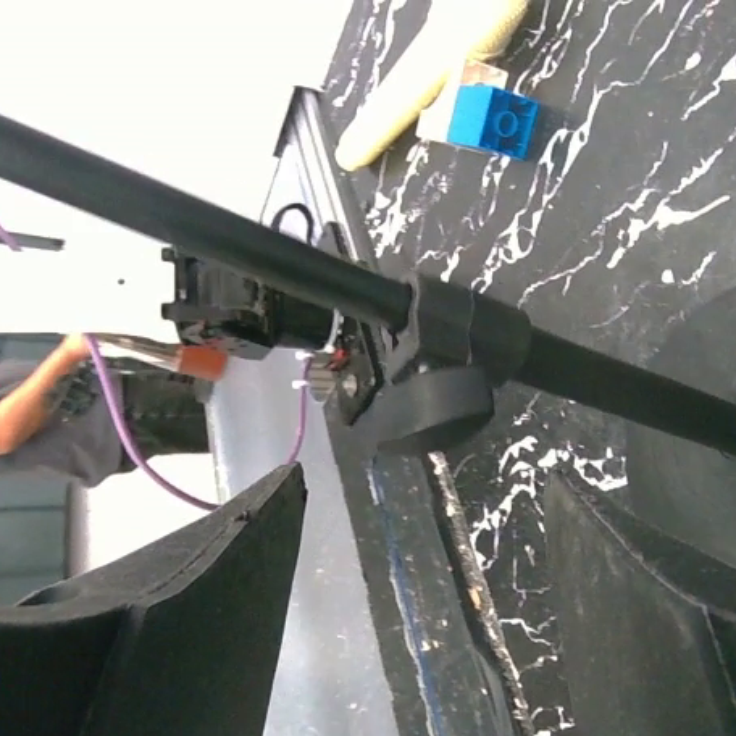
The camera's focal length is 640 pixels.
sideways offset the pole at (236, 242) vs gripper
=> That's 0.040 metres left.
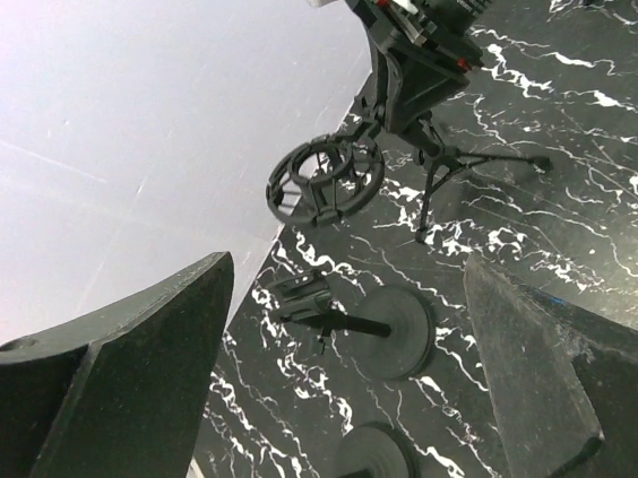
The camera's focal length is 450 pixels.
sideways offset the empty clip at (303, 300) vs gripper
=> That's 0.042 metres left.
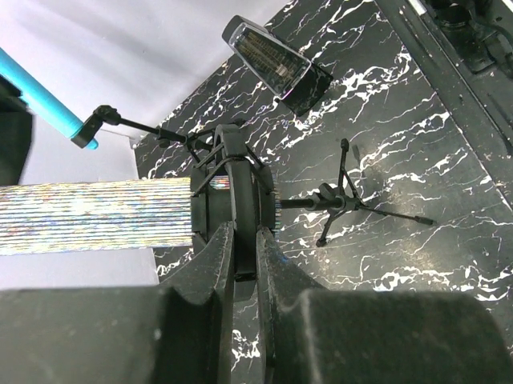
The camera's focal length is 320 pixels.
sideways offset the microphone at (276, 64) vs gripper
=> That's 0.042 metres right.
